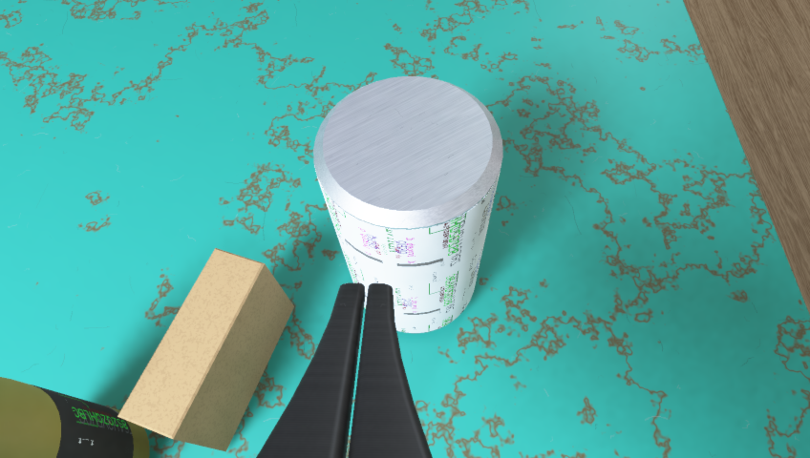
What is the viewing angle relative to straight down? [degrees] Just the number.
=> 29
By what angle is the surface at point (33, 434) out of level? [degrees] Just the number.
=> 61
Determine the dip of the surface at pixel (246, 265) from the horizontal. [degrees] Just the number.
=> 1
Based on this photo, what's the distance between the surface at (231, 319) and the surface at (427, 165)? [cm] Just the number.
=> 10.9
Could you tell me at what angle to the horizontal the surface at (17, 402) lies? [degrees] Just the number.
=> 61
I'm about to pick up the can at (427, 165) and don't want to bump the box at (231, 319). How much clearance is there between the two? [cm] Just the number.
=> 3.5
